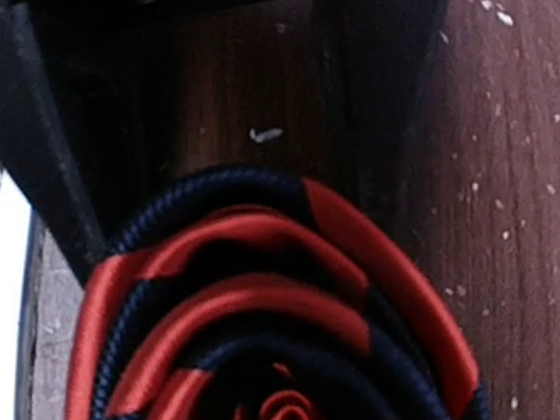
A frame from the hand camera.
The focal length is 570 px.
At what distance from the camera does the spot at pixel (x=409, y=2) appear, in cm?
Depth: 8.1 centimeters.

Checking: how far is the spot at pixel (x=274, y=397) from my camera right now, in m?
I'd estimate 0.069 meters.

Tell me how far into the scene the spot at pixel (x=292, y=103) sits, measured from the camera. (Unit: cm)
I'd say 14.3 centimeters.

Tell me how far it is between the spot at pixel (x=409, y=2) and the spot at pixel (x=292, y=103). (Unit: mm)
Approximately 65 millimeters.

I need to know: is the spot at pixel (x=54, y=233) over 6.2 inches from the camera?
No

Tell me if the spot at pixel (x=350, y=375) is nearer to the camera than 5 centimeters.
No

